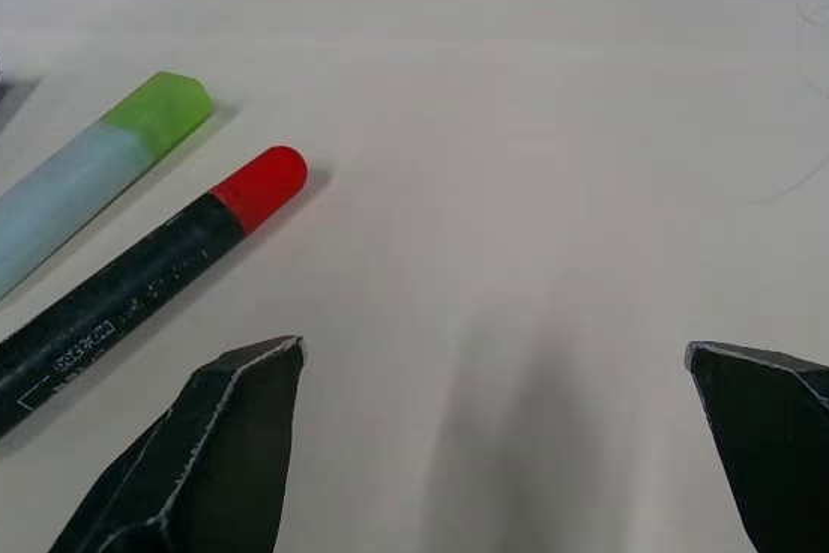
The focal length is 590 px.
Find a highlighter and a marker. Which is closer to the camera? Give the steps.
Highlighter: pixel (84, 187), depth ≈ 20.4 cm
Marker: pixel (131, 299), depth ≈ 17.1 cm
Comparison: 17.1 < 20.4
Closer to the camera: marker
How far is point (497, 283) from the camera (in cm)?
17.1
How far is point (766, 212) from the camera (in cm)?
17.7
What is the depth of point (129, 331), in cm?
17.2
